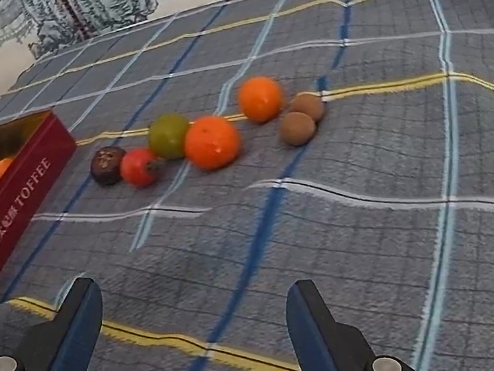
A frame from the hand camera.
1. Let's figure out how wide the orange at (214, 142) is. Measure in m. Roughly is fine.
0.04
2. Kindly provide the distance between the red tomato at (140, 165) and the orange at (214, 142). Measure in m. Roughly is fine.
0.06
